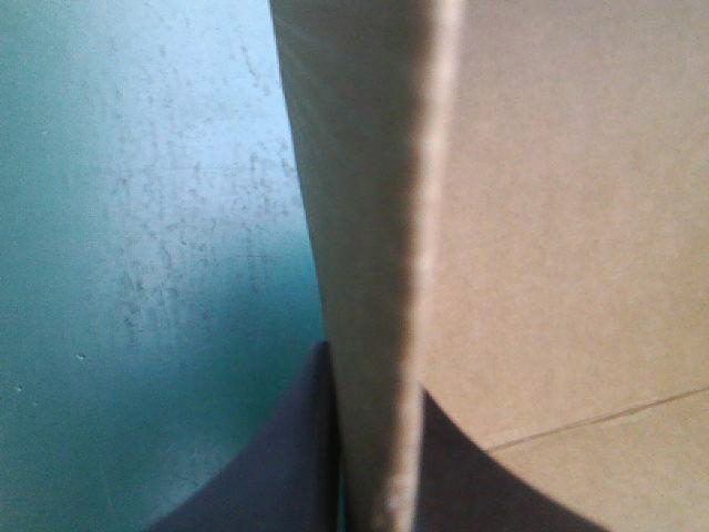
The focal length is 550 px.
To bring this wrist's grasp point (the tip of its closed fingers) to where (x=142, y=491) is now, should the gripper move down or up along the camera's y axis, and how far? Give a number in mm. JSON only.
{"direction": "down", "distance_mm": 95}

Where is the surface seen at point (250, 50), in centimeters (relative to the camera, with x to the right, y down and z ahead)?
(-6.2, -11.8, 34.4)

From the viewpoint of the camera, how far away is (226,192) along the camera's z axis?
0.321m

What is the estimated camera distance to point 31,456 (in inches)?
10.42

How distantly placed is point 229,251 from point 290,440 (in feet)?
0.796

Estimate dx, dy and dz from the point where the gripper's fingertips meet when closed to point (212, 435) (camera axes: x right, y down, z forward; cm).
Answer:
(-7.4, 7.2, 17.1)

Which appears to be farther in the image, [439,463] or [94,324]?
[94,324]

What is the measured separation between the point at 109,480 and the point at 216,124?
0.199 m

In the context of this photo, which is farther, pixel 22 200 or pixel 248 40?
pixel 248 40

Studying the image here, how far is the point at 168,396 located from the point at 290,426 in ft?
0.750

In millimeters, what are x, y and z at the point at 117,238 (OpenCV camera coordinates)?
(-125, 0, 297)

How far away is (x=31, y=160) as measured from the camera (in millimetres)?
291

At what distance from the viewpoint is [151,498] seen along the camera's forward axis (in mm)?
277

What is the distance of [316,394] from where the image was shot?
0.305ft

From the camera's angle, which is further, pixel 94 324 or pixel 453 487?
pixel 94 324

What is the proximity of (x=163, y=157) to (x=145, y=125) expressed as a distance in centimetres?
2.1

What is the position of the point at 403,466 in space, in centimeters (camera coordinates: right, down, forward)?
(0.7, 3.0, 7.2)

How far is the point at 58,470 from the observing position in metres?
0.267

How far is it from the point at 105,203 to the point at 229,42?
12.5cm

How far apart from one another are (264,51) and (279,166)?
0.250 feet

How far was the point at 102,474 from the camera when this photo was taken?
0.893 ft

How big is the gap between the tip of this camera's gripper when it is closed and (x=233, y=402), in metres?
0.198

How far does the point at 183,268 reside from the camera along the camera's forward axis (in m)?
0.304

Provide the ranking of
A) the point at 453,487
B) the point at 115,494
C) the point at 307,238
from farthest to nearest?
the point at 307,238 > the point at 115,494 > the point at 453,487

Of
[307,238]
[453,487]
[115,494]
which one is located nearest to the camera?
[453,487]

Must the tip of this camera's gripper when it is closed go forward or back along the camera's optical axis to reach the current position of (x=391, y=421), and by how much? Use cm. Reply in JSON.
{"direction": "back", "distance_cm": 3.6}

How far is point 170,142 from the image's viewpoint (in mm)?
316
